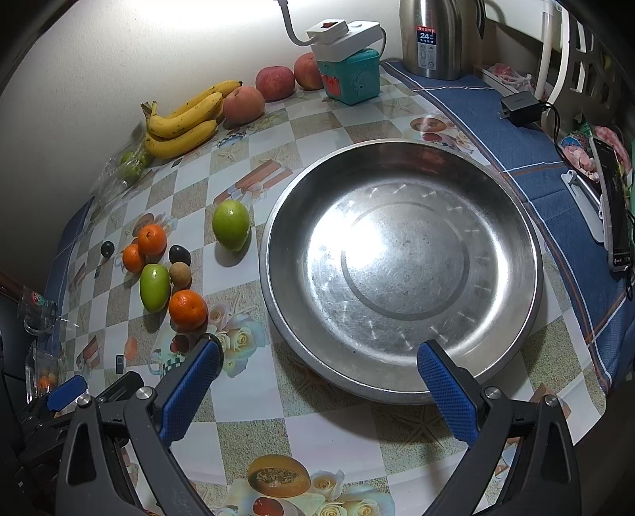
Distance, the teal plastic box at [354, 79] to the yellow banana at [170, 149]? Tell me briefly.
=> 33.4 cm
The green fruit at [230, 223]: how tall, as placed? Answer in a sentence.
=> Its top is 3.4 cm up.
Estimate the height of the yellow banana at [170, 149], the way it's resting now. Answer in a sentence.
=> It's 5.2 cm tall.
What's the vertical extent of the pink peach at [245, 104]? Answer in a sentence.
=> Its top is 5.7 cm up.
